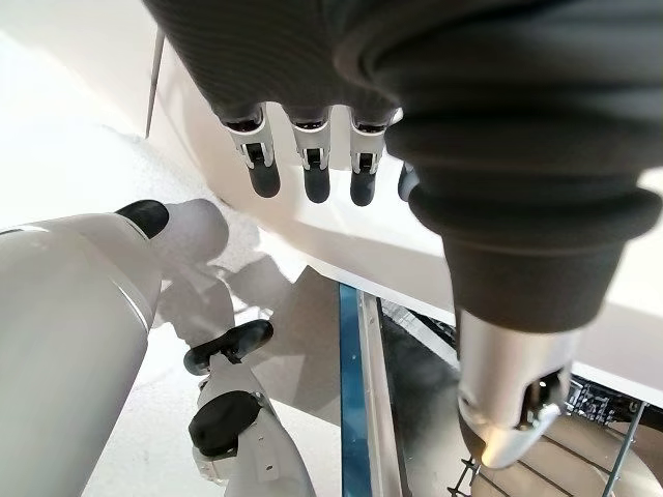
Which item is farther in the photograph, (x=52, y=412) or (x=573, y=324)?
(x=52, y=412)

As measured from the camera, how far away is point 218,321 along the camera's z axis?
0.725 metres

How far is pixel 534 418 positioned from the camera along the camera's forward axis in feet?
0.258

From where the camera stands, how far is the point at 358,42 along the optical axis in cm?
5.3

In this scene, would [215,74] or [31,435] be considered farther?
[31,435]

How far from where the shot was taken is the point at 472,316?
7.1 cm

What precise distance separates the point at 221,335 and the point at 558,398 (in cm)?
72.1

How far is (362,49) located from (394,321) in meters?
0.648

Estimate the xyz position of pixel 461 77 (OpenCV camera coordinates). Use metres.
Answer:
(0.018, -0.028, 0.047)

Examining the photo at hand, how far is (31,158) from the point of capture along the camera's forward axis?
1.841 feet

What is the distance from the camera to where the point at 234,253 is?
0.711 meters

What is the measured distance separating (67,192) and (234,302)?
0.363 metres

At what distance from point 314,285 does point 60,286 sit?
0.616 meters

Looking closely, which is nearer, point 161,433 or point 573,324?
point 573,324

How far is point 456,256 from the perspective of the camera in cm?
6.7

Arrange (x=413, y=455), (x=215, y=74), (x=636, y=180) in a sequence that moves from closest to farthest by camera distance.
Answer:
1. (x=636, y=180)
2. (x=215, y=74)
3. (x=413, y=455)

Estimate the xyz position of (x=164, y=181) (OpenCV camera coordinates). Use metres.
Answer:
(-0.339, -0.167, 0.636)

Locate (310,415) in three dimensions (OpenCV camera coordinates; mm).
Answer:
(-75, 397, 873)

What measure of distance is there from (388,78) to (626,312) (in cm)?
23.9

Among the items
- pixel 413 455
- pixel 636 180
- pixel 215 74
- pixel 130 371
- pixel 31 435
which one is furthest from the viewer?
pixel 413 455

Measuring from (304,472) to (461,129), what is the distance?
0.362 meters

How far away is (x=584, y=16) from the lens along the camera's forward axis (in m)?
0.038

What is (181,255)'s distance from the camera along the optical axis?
671 millimetres
